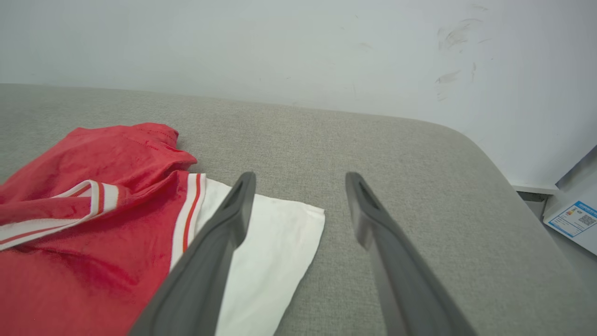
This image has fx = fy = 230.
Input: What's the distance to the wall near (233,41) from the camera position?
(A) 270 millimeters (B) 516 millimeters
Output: (B) 516 millimeters
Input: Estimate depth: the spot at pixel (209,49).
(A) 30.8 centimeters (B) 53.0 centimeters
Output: (B) 53.0 centimeters
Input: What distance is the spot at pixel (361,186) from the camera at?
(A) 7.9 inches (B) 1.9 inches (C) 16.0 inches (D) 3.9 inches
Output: (D) 3.9 inches
